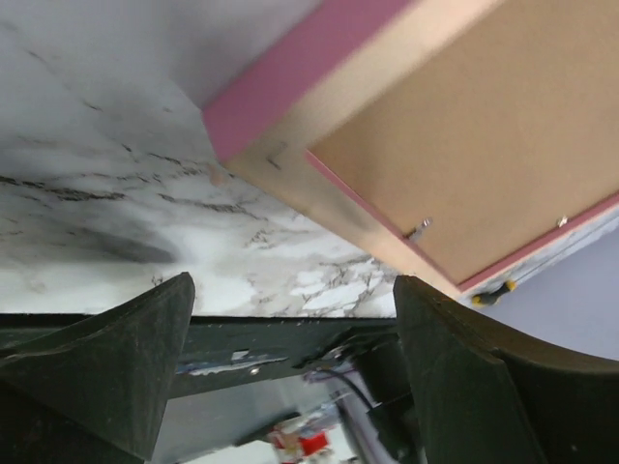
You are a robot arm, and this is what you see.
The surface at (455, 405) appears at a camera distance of 3.4 inches.
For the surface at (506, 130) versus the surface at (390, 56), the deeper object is the surface at (506, 130).
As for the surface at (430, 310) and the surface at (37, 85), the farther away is the surface at (430, 310).
